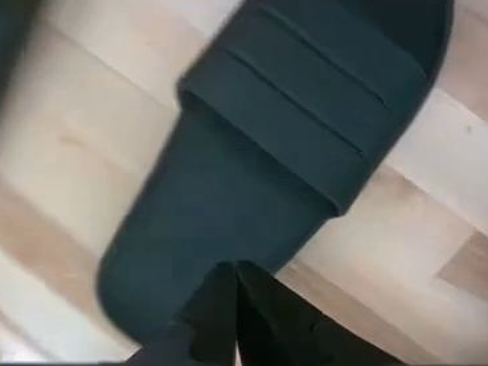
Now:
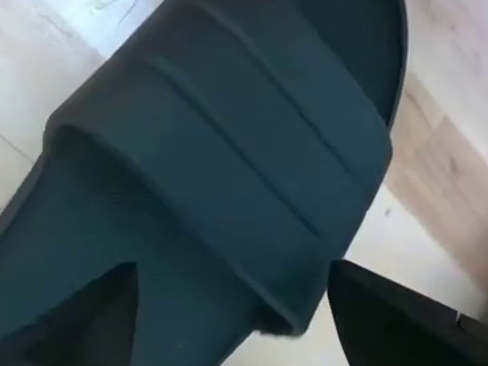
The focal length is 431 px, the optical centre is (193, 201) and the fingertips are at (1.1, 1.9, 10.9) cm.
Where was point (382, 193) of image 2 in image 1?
[462, 114]
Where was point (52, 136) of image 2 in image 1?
[180, 95]
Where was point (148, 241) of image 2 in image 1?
[244, 163]
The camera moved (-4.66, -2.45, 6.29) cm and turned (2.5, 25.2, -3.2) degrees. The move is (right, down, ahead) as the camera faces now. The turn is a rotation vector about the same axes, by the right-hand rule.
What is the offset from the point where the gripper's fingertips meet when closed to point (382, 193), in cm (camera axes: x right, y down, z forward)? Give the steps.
In image 1: (462, 114)
Lens distortion: small
With the camera's turn undone = (462, 114) rotated by (-2.5, -25.2, 3.2) degrees = (246, 153)
Shift in x = 246 - 382 = -136 px
Pixels from centre = 246 - 193 = 53 px
Depth = (focal length × move right - pixels from centre × move ahead) / shift = (431 × (-4.66) - 53 × 6.29) / (-136) = (-2008.46 - 333.37) / (-136) = -2341.83 / (-136) = 17.2 cm
Right of the camera = (x - centre x) × depth / focal length = (382 - 193) × 17.2 / 431 = 7.5 cm
Down from the camera = (y - centre y) × depth / focal length = (193 - 201) × 17.2 / 431 = -0.3 cm
Offset = (right, down, depth) - fingertips = (7.5, -0.3, 17.2) - (1.1, 1.9, 10.9) = (6.4, -2.2, 6.3) cm
Between the fingers? no
